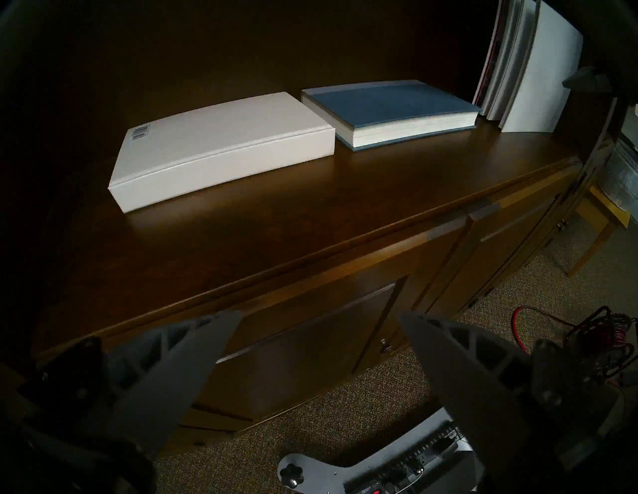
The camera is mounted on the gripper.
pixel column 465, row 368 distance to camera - 7 centimeters.
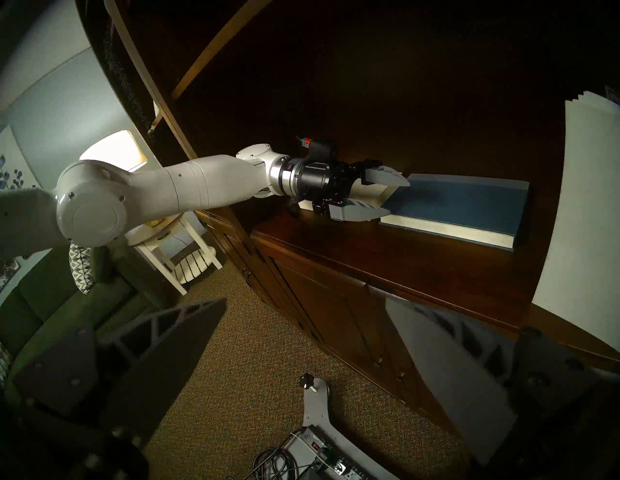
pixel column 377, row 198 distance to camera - 50 centimeters.
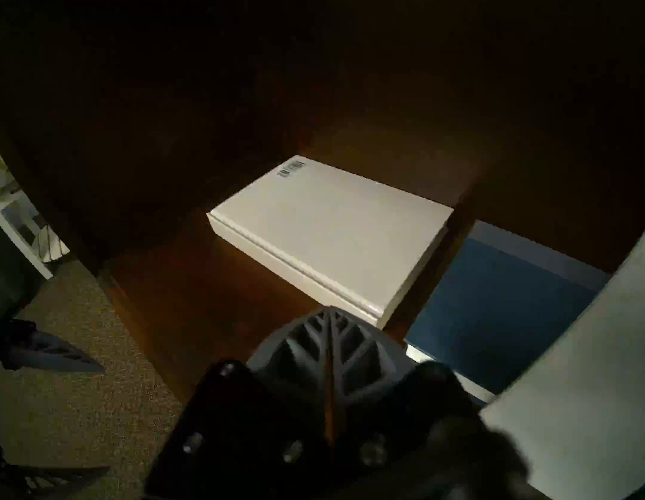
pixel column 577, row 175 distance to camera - 20 centimeters.
